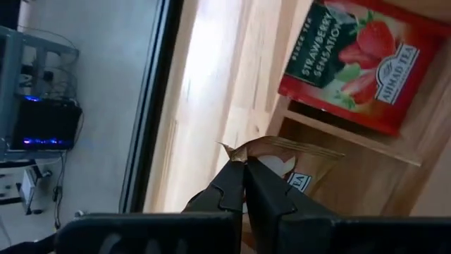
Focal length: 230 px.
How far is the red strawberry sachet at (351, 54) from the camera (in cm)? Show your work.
Real size ≈ 7.0 cm
Endpoints: (299, 35), (421, 80)
Size in pixels = √((421 − 299)² + (80 − 35)²) = 130 px
Distance from the camera = focal length × real size / size in pixels = 230 × 7.0 / 130 = 12.4 cm
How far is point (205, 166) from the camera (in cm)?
22.9
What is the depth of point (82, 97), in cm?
231.1
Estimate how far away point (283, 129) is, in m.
0.140
